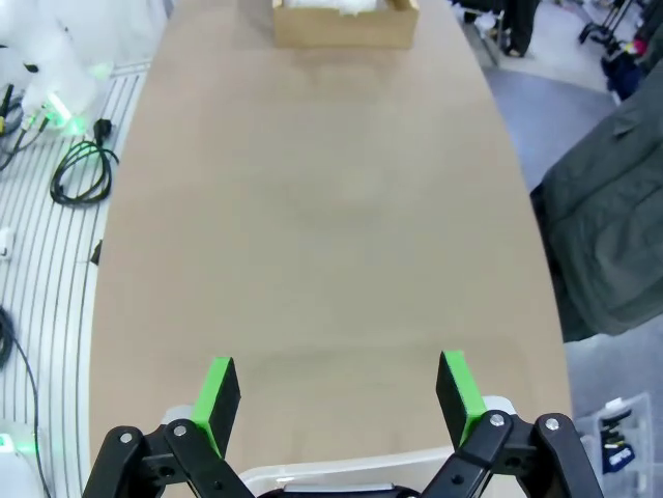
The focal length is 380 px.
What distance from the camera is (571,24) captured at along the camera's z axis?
2389mm

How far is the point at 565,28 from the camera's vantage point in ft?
7.67

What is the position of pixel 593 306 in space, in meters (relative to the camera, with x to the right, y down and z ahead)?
(0.433, 0.081, 0.520)

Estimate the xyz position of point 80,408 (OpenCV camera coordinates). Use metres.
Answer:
(-0.400, 0.239, 0.472)

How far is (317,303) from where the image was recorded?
1.396 feet

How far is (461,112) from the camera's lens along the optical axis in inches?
21.74

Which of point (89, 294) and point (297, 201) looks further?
point (89, 294)

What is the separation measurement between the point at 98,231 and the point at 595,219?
2.703ft

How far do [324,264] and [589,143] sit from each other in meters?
0.48

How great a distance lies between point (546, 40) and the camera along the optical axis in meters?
2.21

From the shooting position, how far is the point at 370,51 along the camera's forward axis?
1.949ft

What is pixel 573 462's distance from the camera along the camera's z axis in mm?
71

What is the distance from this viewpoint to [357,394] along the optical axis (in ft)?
1.28

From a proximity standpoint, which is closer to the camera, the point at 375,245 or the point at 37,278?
the point at 375,245

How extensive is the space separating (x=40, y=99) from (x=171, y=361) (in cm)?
65.1

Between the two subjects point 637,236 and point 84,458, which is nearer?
point 637,236

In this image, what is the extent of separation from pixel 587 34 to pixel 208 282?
3391 mm

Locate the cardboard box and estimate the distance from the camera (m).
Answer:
(345,34), 0.567 m
